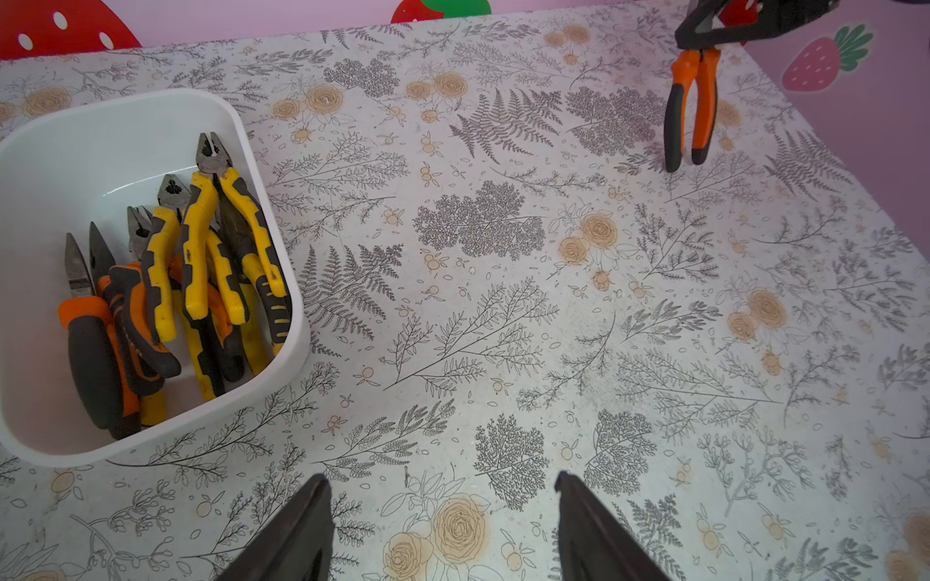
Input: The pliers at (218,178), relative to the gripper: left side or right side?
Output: left
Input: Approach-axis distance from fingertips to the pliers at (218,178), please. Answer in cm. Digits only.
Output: 20.9
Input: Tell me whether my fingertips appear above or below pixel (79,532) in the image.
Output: above
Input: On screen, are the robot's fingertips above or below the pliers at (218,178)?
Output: below
